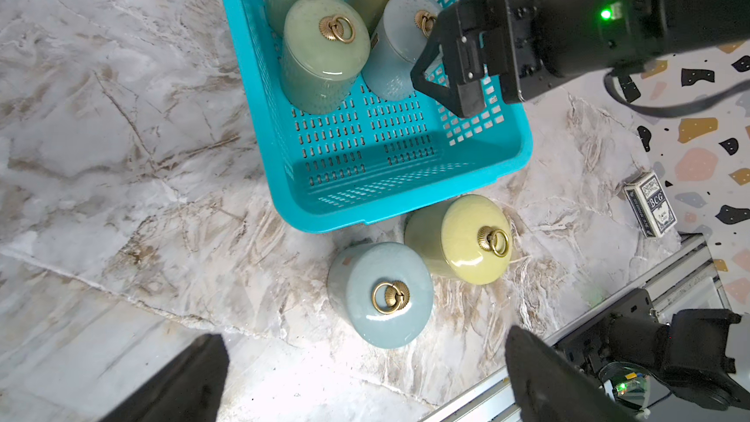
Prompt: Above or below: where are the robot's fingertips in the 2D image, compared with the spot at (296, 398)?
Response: above

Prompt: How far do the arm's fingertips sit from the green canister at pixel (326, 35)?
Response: 234 millimetres

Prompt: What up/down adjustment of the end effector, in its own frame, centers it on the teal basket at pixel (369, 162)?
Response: 52 millimetres down

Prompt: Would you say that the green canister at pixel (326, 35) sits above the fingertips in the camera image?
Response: yes

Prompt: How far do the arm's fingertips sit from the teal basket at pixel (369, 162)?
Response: 262 millimetres

